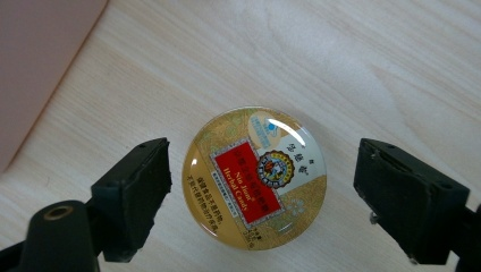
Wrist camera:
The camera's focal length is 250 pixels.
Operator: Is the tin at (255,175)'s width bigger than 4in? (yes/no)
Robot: No.
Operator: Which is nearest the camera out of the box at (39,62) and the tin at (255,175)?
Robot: The tin.
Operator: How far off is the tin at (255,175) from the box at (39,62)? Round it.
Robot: 5in.
